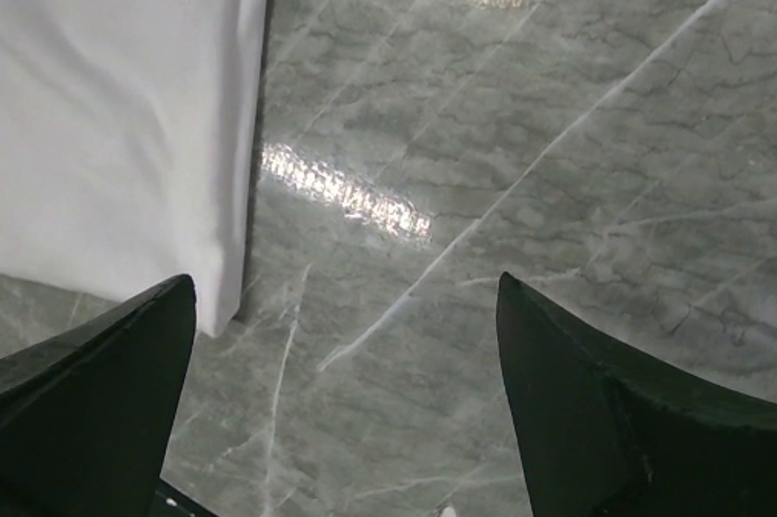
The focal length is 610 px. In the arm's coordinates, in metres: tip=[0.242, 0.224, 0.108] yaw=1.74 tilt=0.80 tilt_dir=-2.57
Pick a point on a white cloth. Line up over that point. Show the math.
White cloth: at (72, 8)
Going straight down, the gripper lands at: (444, 228)
Gap right in the image ≈ -0.155 m
Gap up in the image ≈ 0.089 m
Image right, in the arm's axes = (cos(yaw), sin(yaw)) = (cos(1.74), sin(1.74)) = (-0.168, 0.986)
Image up, in the arm's axes = (-sin(yaw), cos(yaw)) = (-0.986, -0.168)
Move = gap right × image right + gap up × image up = -0.155 × (-0.168, 0.986) + 0.089 × (-0.986, -0.168) = (-0.062, -0.168) m
Target = tip + move = (0.242, 0.224) + (-0.062, -0.168) = (0.180, 0.056) m
Length of the move = √((-0.062)² + (-0.168)²) = 0.179 m
Lined up already (within 0.02 m)? 0.179 ≥ 0.02, so no
